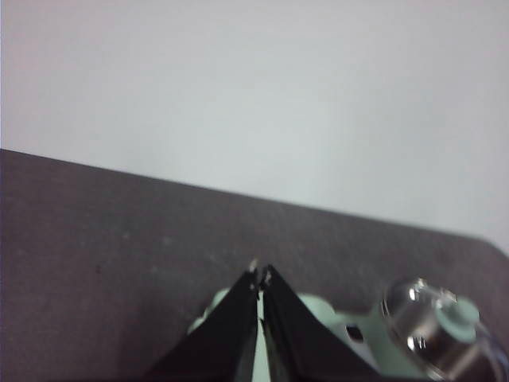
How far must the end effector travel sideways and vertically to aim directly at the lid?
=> Right: 212 millimetres, then down: 236 millimetres
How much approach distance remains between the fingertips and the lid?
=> 256 millimetres
